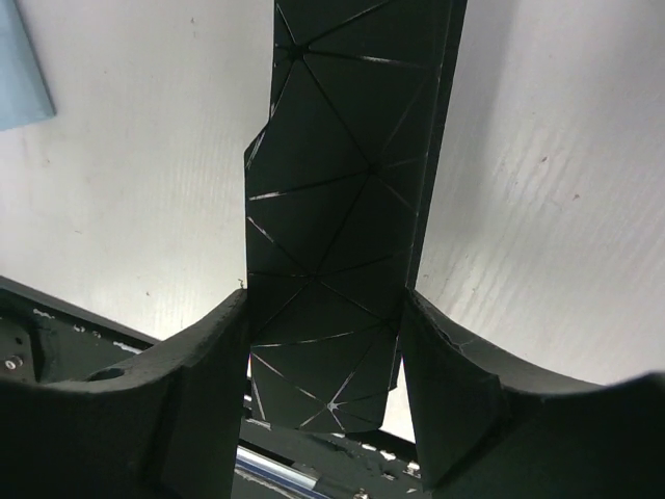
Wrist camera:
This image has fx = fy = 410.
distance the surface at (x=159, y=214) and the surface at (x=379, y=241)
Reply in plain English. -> Roughly 6.0 inches in a straight line.
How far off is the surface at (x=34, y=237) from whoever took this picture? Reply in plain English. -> It's roughly 10.4 inches from the lens.
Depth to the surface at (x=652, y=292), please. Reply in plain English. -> About 6.7 inches from the camera.
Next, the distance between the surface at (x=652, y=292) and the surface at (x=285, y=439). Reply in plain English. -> It's about 8.6 inches.
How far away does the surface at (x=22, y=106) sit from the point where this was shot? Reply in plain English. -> About 8.9 inches from the camera.
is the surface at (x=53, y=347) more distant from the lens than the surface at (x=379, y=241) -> yes
